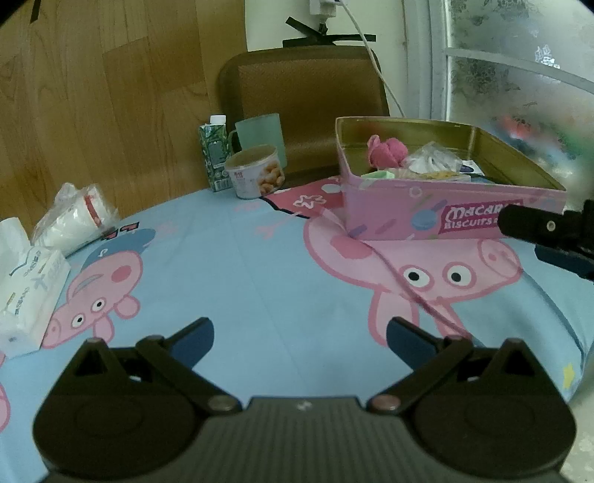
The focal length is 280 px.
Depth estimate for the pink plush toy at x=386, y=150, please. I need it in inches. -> That's 15.0 inches.
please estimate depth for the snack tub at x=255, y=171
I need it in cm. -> Its depth is about 37.1 centimeters.
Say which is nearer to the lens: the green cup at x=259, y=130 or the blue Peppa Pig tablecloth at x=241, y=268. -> I'd say the blue Peppa Pig tablecloth.
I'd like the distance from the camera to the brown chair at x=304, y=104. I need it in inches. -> Close to 19.1 inches.
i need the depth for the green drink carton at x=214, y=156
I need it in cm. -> Roughly 42.6 centimeters.
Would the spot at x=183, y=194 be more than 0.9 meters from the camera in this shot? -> No
